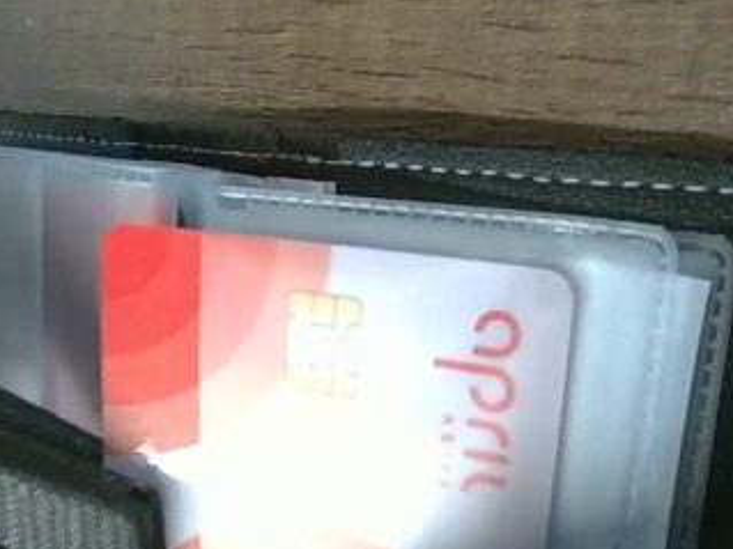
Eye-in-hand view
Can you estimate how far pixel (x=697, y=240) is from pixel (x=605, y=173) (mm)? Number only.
12
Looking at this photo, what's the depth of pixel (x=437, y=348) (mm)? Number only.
90
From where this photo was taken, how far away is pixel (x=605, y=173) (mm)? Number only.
86
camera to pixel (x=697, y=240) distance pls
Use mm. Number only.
78
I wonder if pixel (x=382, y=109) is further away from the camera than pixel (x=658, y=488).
Yes.
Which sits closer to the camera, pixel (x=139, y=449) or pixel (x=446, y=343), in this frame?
pixel (x=446, y=343)
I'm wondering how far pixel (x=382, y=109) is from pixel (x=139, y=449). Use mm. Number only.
51
